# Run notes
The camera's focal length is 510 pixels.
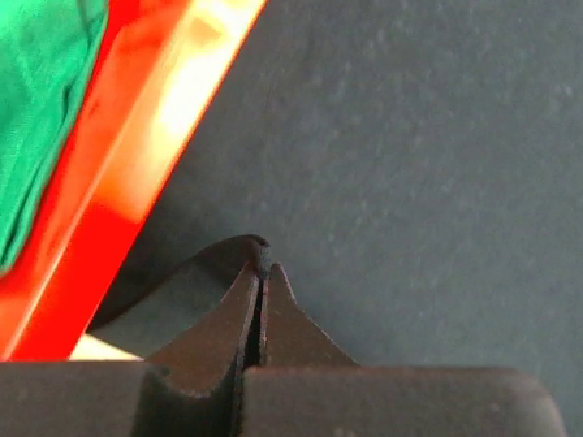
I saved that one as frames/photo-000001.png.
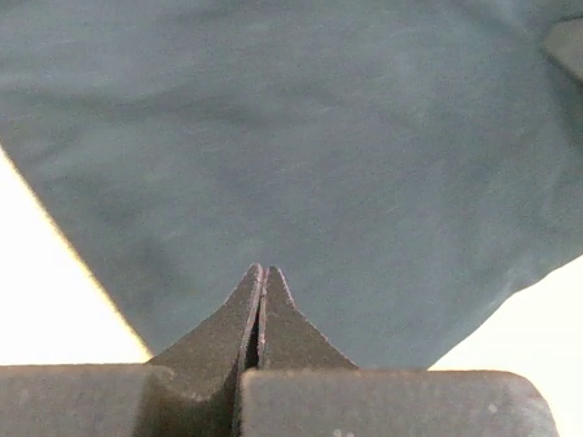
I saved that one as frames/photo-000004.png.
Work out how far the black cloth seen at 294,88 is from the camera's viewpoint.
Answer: 213 mm
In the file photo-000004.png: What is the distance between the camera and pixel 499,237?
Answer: 277 mm
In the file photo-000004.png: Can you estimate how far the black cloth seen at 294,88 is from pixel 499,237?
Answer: 144 mm
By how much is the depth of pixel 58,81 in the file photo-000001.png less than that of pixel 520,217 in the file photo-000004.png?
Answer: 131 mm
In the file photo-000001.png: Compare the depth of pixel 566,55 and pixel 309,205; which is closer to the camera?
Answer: pixel 309,205
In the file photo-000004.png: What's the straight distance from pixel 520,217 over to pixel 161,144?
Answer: 196 mm
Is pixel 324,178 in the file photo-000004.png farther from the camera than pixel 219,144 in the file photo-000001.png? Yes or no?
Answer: yes
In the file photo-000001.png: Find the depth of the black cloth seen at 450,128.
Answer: 226 mm
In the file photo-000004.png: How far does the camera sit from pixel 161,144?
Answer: 200 mm
